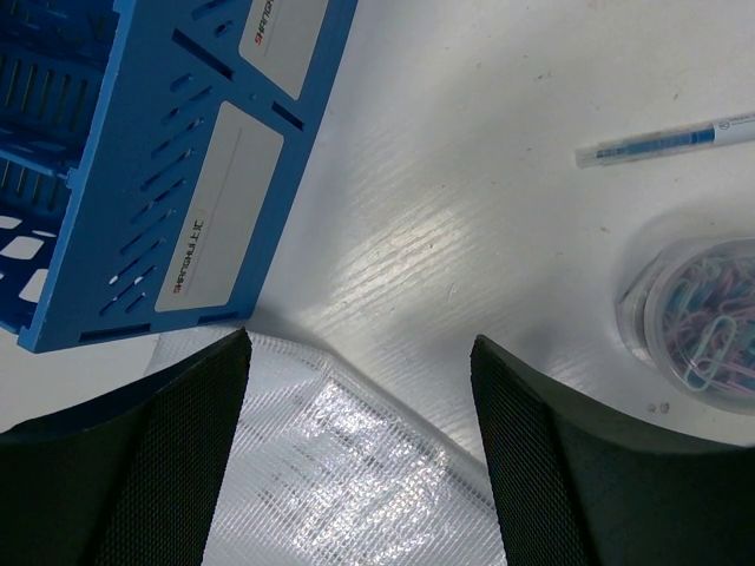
Input: How far are the pincers' tips from the blue pen @ column 727, row 130, in millimetres?
Output: 182
